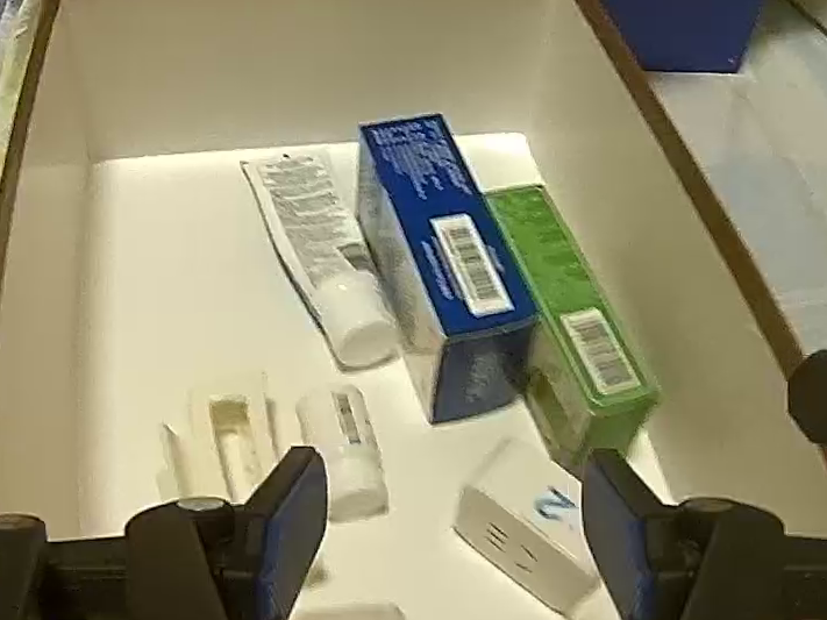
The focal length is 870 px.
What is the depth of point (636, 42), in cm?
52.4
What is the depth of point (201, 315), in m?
0.38
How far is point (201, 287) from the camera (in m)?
0.39
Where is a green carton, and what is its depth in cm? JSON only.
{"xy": [571, 308], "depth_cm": 33.4}
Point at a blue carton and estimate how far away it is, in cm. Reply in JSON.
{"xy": [442, 261], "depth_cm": 33.1}
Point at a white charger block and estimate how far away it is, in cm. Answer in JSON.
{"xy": [518, 535], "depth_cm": 29.0}
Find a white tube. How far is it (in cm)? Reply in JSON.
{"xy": [313, 248], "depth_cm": 39.2}
